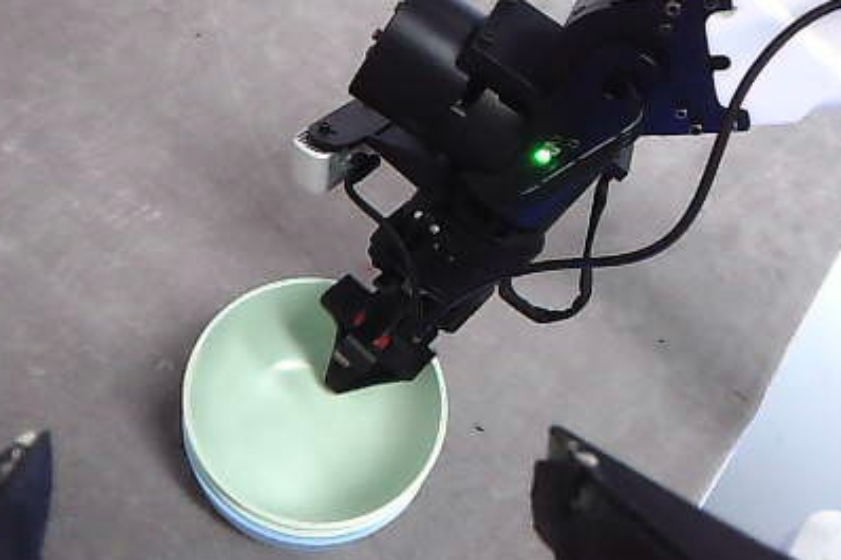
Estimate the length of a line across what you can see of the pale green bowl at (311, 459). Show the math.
Actual span ≈ 14.3 cm
Edge pixels: (201, 334), (415, 493)
Apparent span = √((415 - 201)² + (493 - 334)²) = 267 px
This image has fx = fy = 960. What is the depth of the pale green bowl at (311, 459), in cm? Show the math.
Depth = focal length · actual span / apparent span = 960 · 14.3 / 267 = 51.4 cm
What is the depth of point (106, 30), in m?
0.78
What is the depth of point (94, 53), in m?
0.76
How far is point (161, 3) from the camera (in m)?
0.81
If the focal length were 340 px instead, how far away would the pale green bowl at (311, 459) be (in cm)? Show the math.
Depth = focal length · actual span / apparent span = 340 · 14.3 / 267 = 18.2 cm
